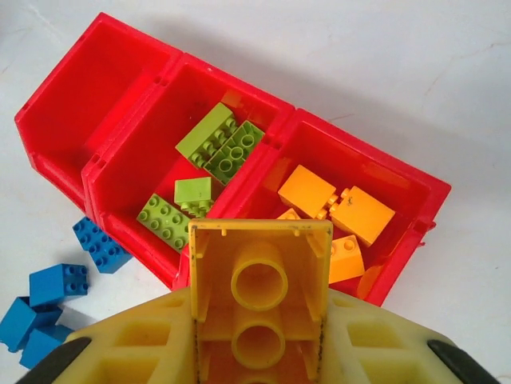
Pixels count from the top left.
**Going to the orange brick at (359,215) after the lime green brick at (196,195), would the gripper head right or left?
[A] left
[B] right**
[B] right

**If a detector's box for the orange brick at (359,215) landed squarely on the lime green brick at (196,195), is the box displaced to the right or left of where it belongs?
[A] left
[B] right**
[A] left

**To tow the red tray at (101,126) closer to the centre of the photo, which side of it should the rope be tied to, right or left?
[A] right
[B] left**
[A] right

